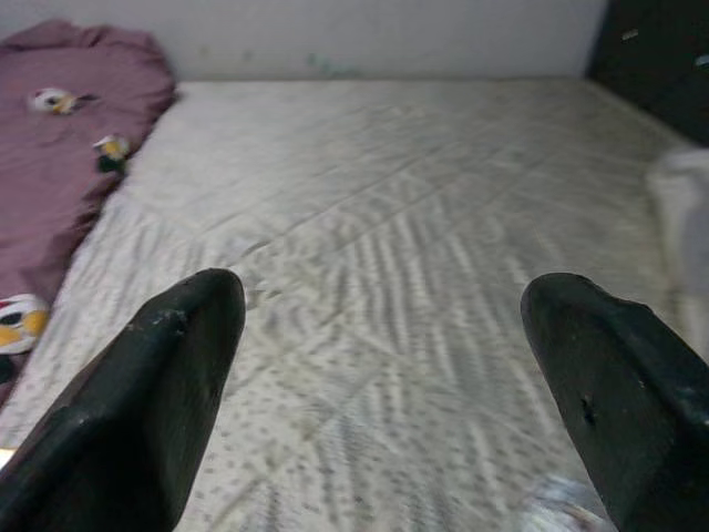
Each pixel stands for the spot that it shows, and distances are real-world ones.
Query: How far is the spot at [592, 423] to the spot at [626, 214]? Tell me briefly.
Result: Roughly 32.5 inches in a straight line.
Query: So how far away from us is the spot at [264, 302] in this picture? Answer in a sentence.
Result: It's about 23.1 inches away.
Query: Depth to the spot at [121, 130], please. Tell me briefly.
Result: Roughly 36.2 inches.
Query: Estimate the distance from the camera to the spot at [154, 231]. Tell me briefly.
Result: Around 27.8 inches.
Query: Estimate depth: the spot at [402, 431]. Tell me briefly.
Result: About 17.5 inches from the camera.
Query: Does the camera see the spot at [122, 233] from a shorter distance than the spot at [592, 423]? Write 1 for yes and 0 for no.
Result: 0
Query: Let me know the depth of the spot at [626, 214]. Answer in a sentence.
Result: The camera is 30.5 inches from the spot at [626, 214].
